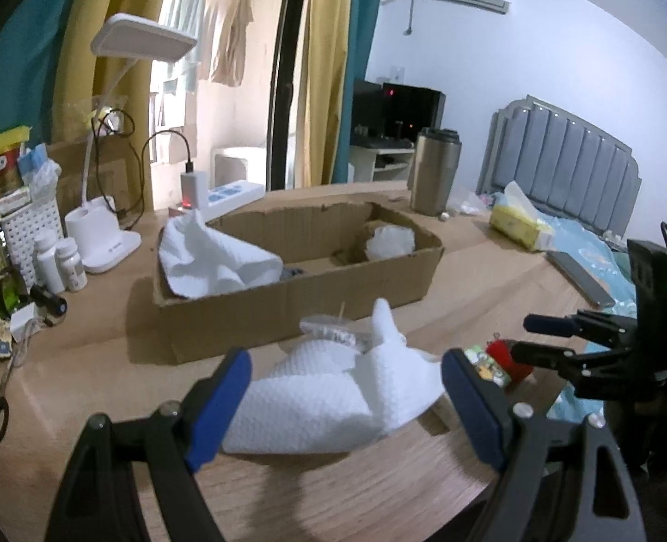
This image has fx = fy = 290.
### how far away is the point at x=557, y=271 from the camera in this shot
384 millimeters

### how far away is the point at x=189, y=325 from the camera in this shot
175 millimeters

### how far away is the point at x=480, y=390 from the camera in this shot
76 millimeters

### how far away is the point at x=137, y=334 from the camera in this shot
214 millimeters

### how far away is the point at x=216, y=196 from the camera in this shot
455 millimeters

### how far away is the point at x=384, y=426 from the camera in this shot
126 millimeters

